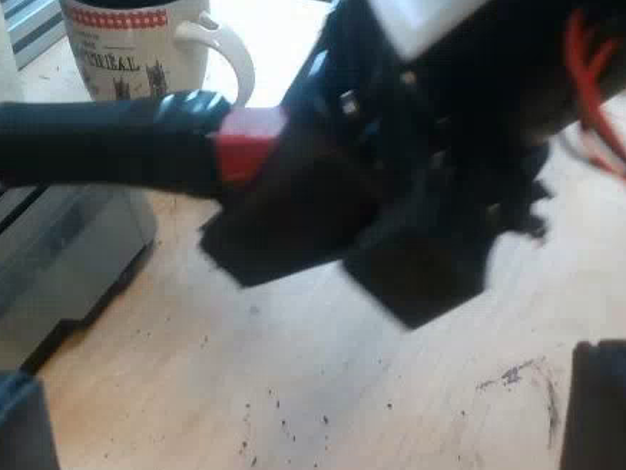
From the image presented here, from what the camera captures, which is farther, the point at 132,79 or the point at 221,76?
the point at 221,76

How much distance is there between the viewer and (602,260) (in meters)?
0.450

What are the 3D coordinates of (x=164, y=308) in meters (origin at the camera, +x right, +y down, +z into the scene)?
(-0.072, 0.036, 0.416)

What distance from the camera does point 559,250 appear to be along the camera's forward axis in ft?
1.492

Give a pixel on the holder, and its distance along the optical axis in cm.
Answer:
[80,141], 25.8 cm

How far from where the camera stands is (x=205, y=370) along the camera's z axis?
0.388 m

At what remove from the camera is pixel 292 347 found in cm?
40.0

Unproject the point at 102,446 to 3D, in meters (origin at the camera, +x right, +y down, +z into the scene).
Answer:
(-0.086, 0.087, 0.356)

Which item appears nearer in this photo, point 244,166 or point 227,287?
point 244,166

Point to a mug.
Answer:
(131, 25)

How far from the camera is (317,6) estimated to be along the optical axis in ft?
2.169

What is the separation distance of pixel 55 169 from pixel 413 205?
0.146 meters

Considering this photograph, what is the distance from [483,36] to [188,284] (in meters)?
0.274

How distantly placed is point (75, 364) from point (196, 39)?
179 mm

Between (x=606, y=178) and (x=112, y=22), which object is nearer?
(x=112, y=22)

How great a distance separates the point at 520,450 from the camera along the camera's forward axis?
0.361m

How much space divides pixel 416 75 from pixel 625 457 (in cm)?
9.9

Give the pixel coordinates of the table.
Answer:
[383,404]

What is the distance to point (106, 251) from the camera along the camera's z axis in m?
0.399

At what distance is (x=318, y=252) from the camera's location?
23.6cm
